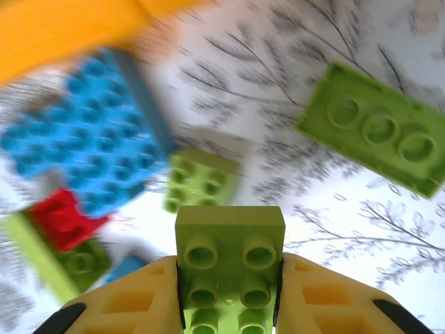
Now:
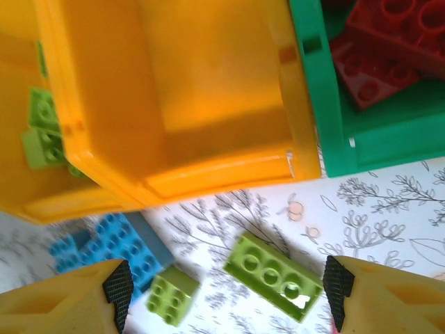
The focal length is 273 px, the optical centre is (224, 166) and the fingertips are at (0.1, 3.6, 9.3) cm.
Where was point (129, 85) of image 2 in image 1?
out of view
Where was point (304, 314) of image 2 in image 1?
[439, 184]
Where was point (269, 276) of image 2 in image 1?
[378, 130]
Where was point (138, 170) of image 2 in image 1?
out of view
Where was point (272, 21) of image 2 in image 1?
out of view
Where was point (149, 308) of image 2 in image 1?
[169, 208]
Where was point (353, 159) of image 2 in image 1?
out of view
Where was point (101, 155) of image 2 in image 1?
out of view
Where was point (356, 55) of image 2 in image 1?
out of view
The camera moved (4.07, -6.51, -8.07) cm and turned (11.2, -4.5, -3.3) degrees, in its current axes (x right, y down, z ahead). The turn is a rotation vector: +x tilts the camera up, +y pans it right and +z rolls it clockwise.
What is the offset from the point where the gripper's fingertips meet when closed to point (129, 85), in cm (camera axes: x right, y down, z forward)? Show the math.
In image 1: out of view, so can't triangulate
Depth by eye ≈ 18.1 cm
Right of the camera ≈ -6.4 cm
Down from the camera ≈ -5.5 cm
From the fingertips = (right, down, depth) - fingertips = (-6.4, -5.5, 18.1) - (0.1, 3.6, 9.3) = (-6.5, -9.1, 8.8) cm
Between the fingers? no
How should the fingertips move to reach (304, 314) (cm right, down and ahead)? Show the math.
In image 1: (439, 184)
Lens distortion: small
Without the rotation = (439, 184) rotated by (-11.2, 4.5, 3.3) degrees = (483, 257)
Shift in x = 483 - 304 = 179 px
Pixels from centre = 483 - 224 = 259 px
Depth = (focal length * move right - pixels from centre * move ahead) / shift = (273 * 4.07 - 259 * (-8.07)) / 179 = (1111.11 - (-2090.13)) / 179 = 3201.24 / 179 = 17.9 cm
Right of the camera = (x - centre x) * depth / focal length = (304 - 224) * 17.9 / 273 = 5.2 cm
Down from the camera = (y - centre y) * depth / focal length = (314 - 166) * 17.9 / 273 = 9.7 cm
From the fingertips = (right, down, depth) - fingertips = (5.2, 9.7, 17.9) - (0.1, 3.6, 9.3) = (5.1, 6.1, 8.6) cm
Between the fingers? no
